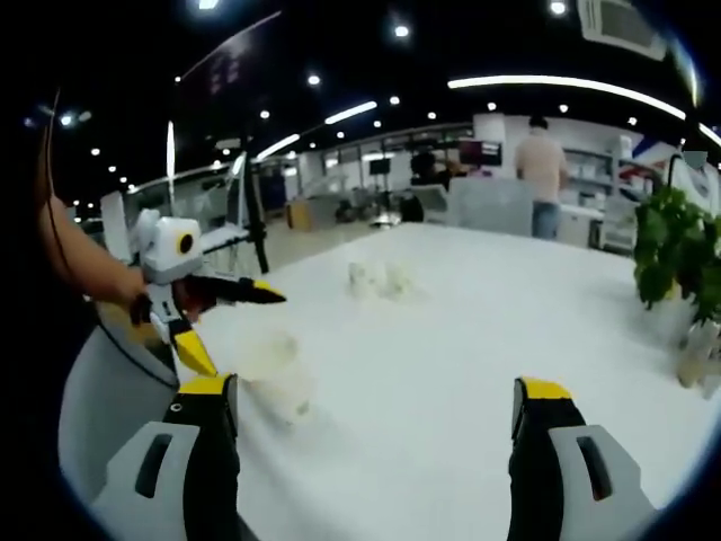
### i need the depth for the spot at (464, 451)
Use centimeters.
18 centimeters.

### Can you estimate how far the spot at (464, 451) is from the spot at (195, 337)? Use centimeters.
28 centimeters.

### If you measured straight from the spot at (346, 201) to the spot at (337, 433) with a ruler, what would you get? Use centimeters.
603 centimeters.

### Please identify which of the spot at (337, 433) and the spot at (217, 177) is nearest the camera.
The spot at (337, 433).

